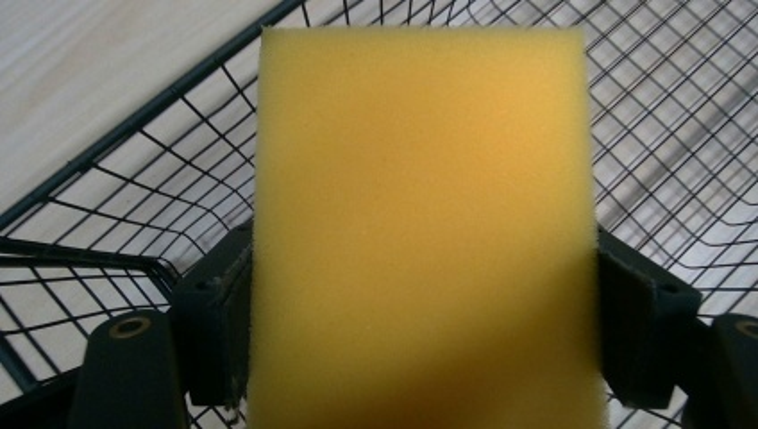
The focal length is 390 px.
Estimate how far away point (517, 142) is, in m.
0.075
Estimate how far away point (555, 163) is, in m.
0.075
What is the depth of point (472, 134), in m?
0.075
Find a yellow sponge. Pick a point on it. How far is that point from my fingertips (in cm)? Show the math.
Where the fingertips would meet: at (412, 240), depth ~ 11.4 cm
Yellow sponge: at (421, 233), depth ~ 7.4 cm
Forward = object depth - fingertip depth = 7.4 - 11.4 = -4.0 cm
Right of the fingertips ~ -0.2 cm
Down from the fingertips ~ -0.4 cm
Straight-line distance = sqrt(forward**2 + right**2 + down**2) = sqrt((-4.0)**2 + (-0.2)**2 + (-0.4)**2) = 4.0 cm
